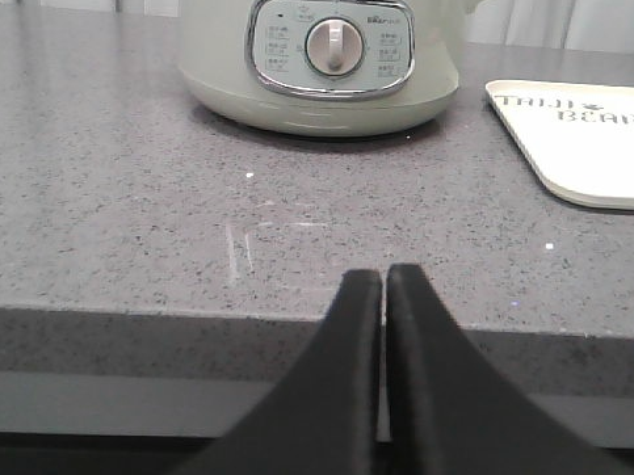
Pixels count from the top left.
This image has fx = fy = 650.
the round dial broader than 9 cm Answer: no
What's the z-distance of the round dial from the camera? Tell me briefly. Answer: The camera is 43.7 cm from the round dial.
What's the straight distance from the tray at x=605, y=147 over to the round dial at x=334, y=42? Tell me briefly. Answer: roughly 24.8 cm
